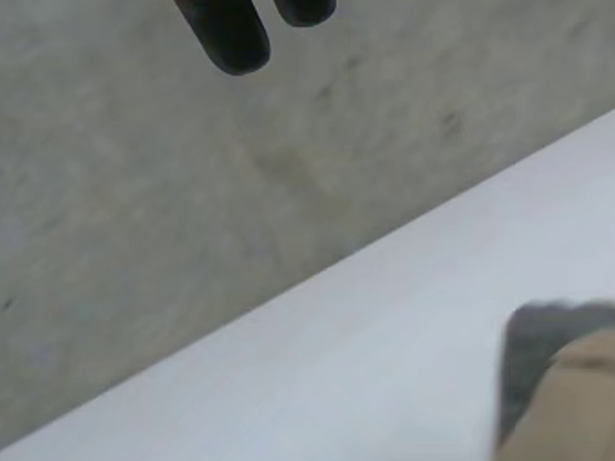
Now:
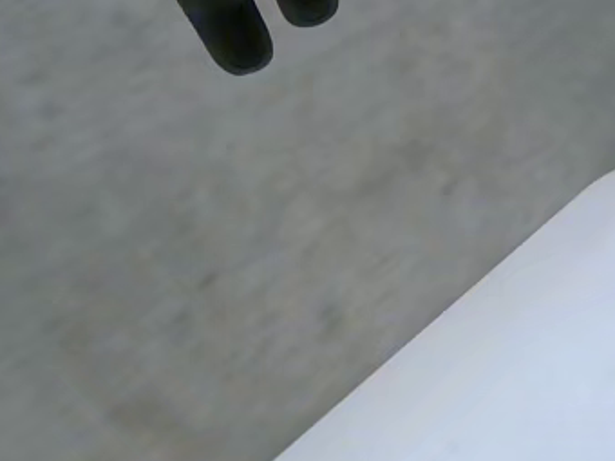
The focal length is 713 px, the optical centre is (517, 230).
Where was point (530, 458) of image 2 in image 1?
out of view
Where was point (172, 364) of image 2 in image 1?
[313, 131]
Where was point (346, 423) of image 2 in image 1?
[453, 218]
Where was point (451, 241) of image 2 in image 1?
[570, 79]
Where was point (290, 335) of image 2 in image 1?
[414, 131]
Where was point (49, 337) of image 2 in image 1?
[217, 81]
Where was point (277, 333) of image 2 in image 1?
[404, 126]
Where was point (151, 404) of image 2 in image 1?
[290, 161]
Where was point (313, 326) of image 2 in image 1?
[435, 127]
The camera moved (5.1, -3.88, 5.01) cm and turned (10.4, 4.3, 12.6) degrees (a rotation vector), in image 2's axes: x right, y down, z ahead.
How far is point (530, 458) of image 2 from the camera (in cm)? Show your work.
Match in image 1: out of view, so can't triangulate
Depth by eye ≈ 40.2 cm
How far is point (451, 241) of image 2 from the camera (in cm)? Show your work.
Match in image 1: (570, 79)
Lens distortion: small
Corrected for the turn = (570, 79) rotated by (-10.4, -4.3, -12.6) degrees = (497, 208)
Parallax in x = 497 − 451 = 46 px
Pixels from centre = 497 − 517 = -20 px
Depth = (focal length × move right − pixels from centre × move ahead) / parallax = (713 × 5.1 − (-20) × 5.01) / 46 = (3636.3 − (-100.2)) / 46 = 3736.5 / 46 = 81.2 cm
